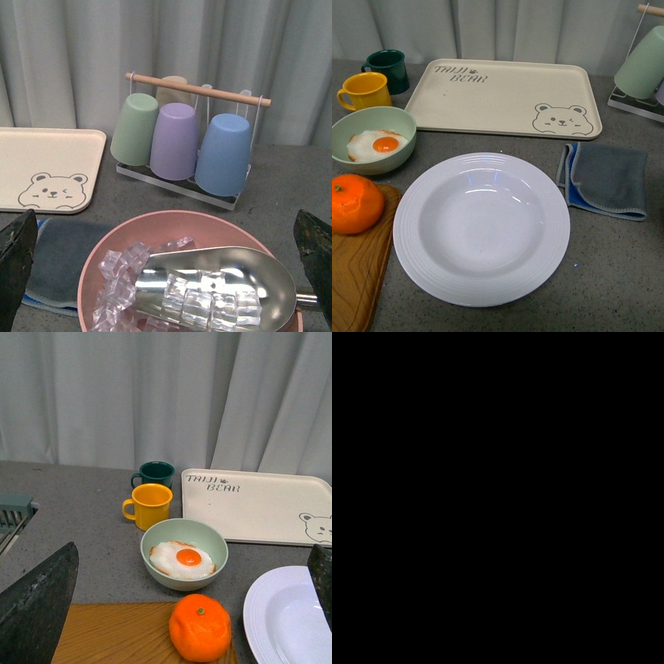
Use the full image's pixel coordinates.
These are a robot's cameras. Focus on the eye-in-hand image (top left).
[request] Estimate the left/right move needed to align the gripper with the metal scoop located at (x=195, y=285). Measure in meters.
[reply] right: 0.051
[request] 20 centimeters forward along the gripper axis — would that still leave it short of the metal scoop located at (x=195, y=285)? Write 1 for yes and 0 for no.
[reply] 0
